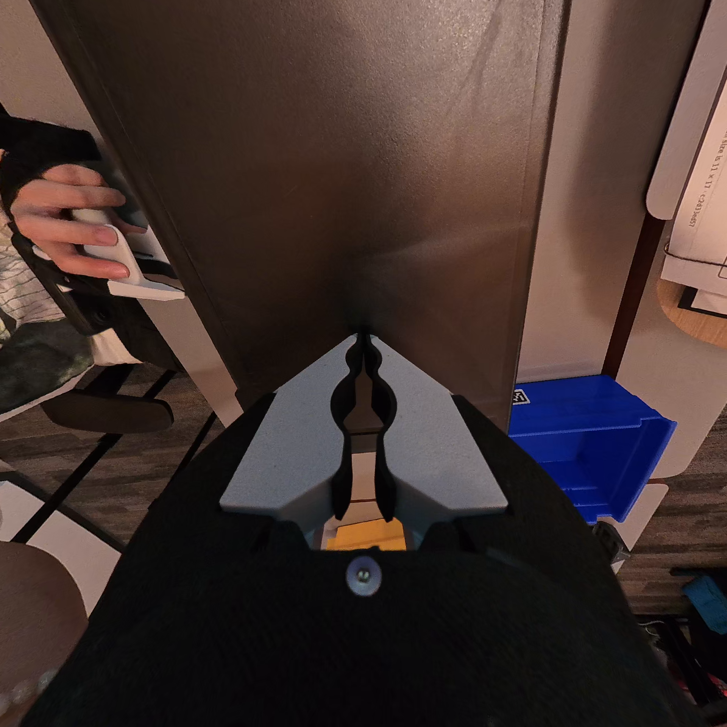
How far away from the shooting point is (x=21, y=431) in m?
1.74

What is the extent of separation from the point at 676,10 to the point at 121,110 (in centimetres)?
37.9

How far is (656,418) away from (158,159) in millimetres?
477

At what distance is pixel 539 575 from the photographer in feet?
0.17

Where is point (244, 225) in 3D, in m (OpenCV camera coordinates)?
(-0.049, -0.057, 0.125)

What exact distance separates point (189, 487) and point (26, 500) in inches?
119.80

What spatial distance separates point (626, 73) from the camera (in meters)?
0.25

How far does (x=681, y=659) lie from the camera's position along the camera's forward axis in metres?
2.36

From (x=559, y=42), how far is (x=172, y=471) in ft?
7.63

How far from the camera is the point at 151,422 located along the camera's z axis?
578 mm

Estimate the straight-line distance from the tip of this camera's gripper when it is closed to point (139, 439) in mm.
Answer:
2077

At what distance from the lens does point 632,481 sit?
0.41 m

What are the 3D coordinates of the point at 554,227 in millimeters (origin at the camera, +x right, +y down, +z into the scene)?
(198, -141, 315)

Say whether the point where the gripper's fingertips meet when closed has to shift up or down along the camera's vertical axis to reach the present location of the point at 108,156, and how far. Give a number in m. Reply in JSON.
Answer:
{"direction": "up", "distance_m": 0.182}

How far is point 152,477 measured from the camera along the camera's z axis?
194.7cm

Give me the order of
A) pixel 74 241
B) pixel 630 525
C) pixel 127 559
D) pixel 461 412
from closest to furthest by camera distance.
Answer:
pixel 127 559
pixel 461 412
pixel 74 241
pixel 630 525

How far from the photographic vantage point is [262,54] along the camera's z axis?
3.75 inches

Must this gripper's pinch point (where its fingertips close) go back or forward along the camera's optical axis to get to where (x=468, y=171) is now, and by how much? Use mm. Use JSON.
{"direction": "back", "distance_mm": 41}

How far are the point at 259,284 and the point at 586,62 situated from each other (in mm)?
322

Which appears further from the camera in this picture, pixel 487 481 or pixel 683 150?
pixel 683 150

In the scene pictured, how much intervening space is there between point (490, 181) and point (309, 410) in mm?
106

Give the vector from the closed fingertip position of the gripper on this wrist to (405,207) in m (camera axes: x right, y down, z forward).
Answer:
(0.016, -0.046, -0.034)

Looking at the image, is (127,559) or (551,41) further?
(551,41)

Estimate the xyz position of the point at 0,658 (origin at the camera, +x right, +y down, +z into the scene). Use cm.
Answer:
(-26.3, 21.4, 22.1)

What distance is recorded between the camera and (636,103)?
25.6cm

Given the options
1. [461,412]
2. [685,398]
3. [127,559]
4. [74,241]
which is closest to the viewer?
[127,559]
